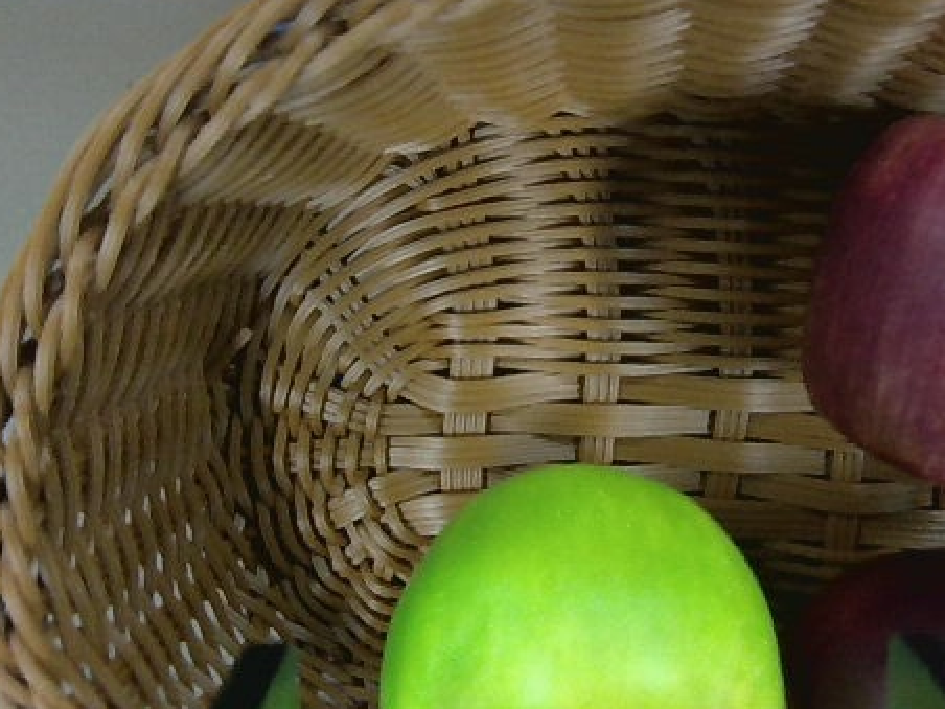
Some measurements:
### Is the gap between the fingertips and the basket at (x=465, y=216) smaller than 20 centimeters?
yep

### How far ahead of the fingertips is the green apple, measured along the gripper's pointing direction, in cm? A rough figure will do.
1 centimeter

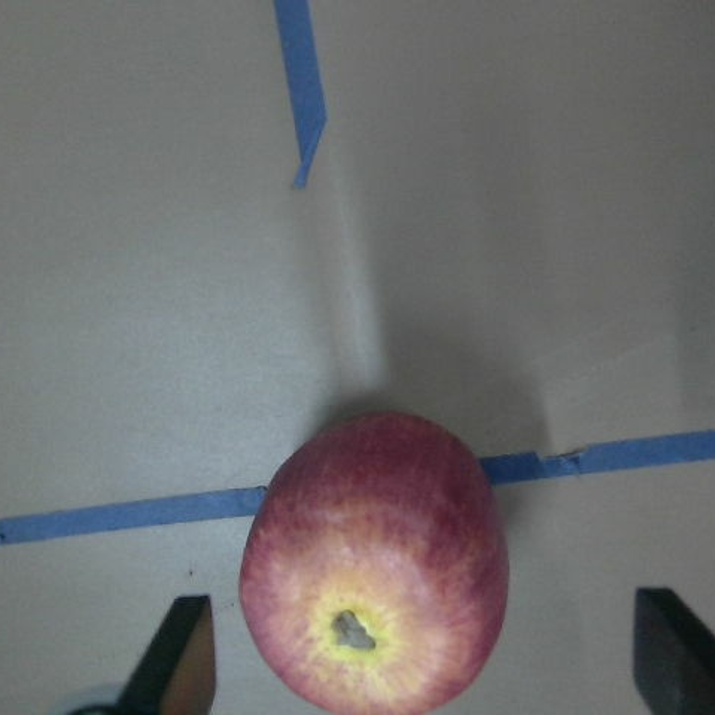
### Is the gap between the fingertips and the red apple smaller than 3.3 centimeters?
yep

